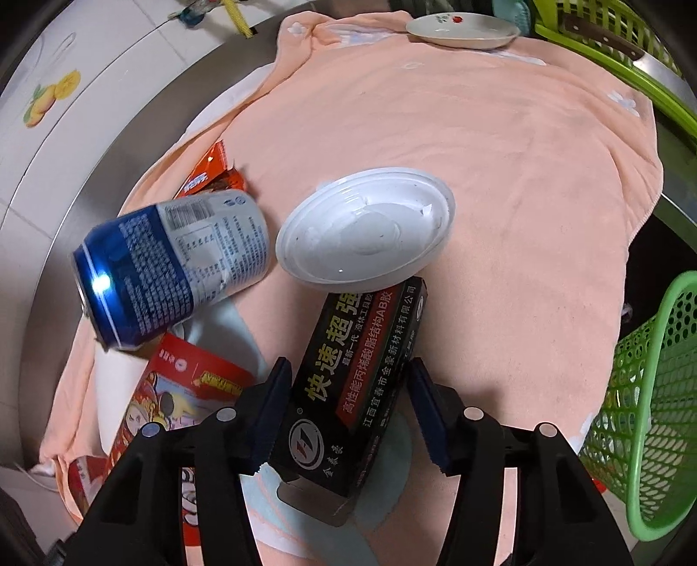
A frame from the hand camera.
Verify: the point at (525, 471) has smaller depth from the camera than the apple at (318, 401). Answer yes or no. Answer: I can't tell, because I don't see any apple.
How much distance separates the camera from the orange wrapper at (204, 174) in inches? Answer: 7.1 inches
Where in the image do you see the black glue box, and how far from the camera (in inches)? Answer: (361, 383), 4.1 inches
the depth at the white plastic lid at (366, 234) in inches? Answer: 5.1 inches
